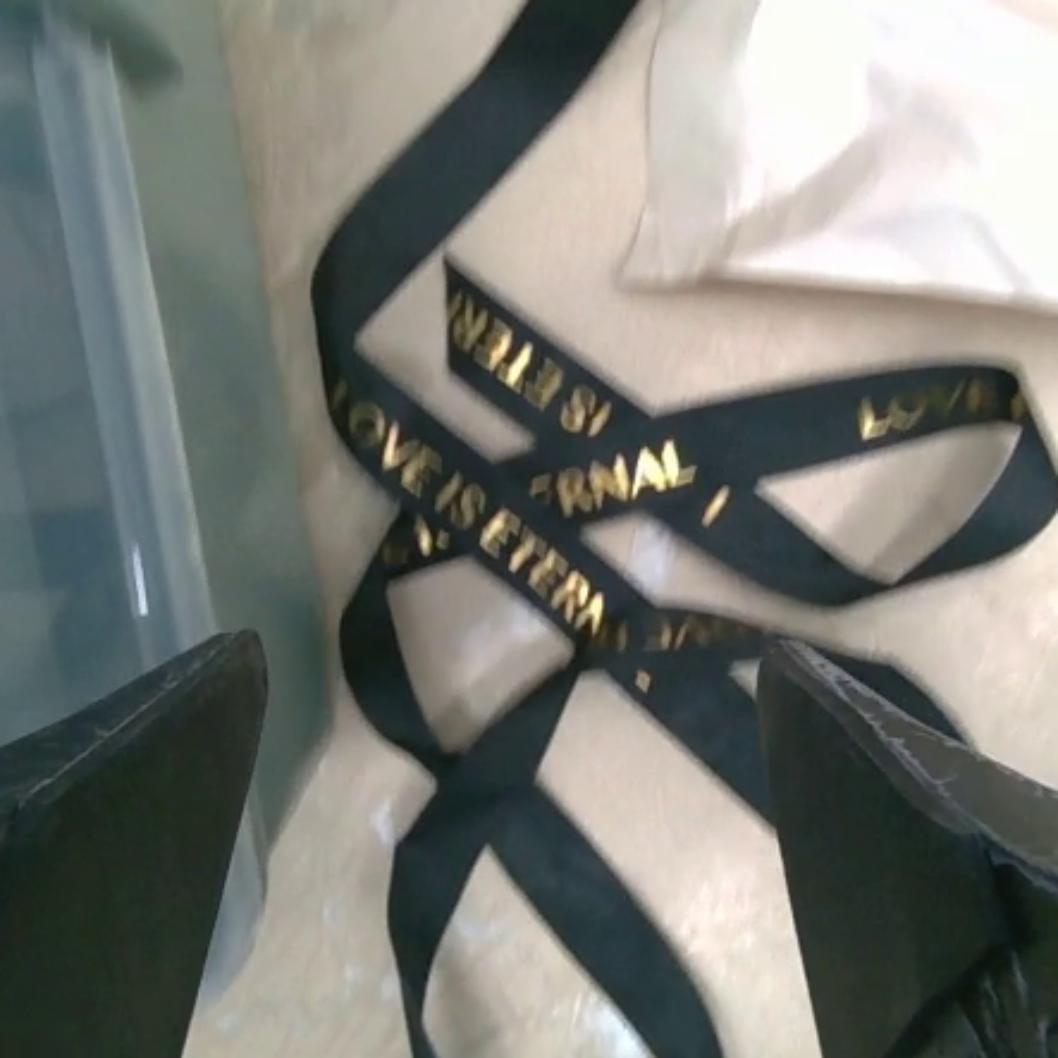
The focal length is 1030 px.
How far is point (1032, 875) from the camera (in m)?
0.068
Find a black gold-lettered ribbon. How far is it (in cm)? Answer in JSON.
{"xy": [619, 459], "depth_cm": 27.8}
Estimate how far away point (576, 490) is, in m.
0.279
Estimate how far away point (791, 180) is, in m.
0.259
